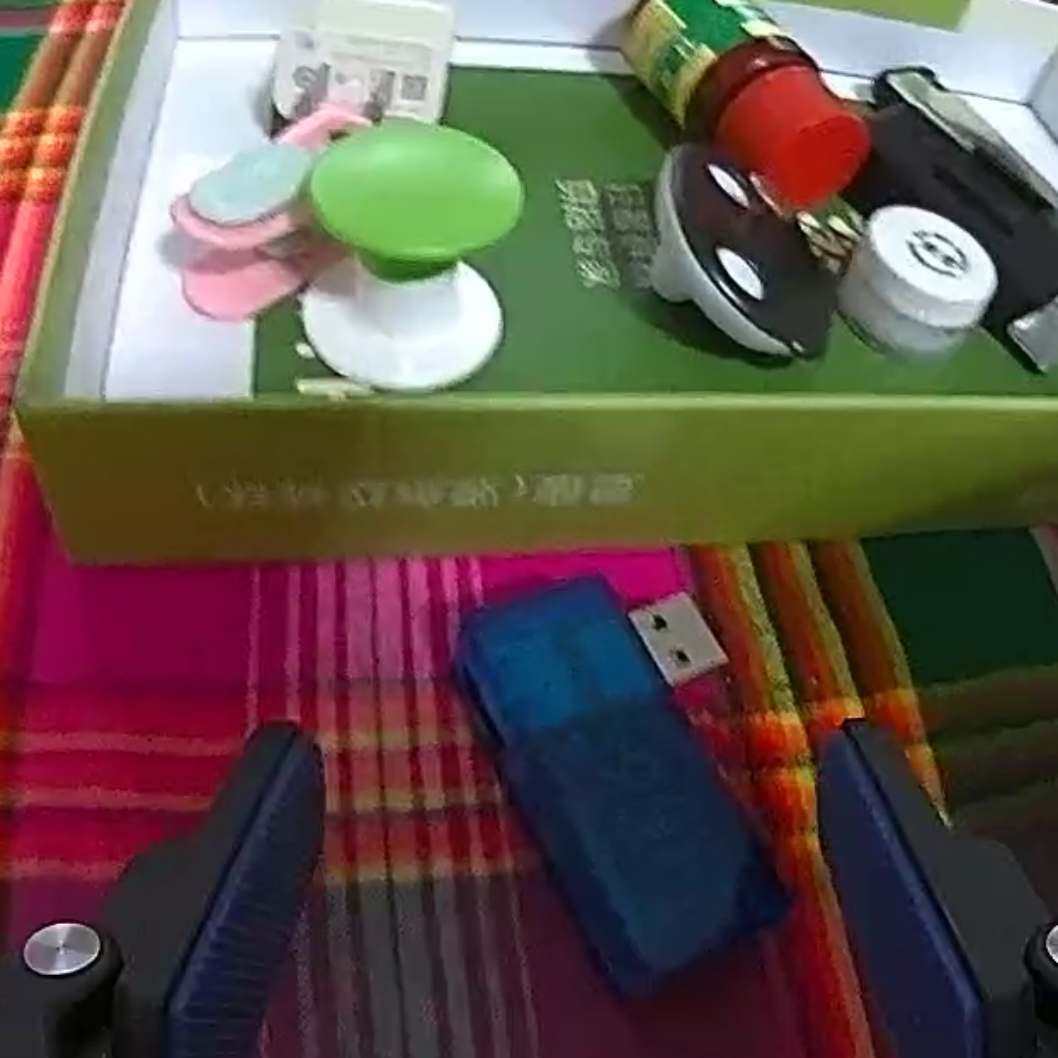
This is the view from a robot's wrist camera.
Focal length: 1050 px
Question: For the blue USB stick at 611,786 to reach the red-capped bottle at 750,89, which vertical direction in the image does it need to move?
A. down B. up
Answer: B. up

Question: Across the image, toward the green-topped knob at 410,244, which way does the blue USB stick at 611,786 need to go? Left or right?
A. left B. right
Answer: A. left

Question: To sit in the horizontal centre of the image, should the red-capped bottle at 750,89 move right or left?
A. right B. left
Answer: B. left

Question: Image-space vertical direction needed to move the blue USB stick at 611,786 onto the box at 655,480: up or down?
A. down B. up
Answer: B. up

